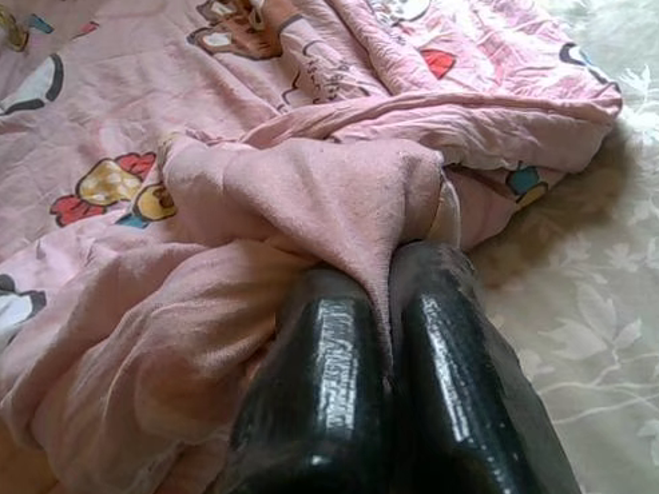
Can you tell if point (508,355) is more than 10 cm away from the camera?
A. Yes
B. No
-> B.
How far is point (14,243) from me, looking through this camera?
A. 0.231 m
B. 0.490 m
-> B.
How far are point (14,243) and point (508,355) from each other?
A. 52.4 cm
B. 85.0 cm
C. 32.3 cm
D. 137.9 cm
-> A.
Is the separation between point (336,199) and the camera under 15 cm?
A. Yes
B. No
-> A.
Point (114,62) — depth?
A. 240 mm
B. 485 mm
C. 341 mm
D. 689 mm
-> D.
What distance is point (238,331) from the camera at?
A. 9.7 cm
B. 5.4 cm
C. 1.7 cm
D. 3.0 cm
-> A.
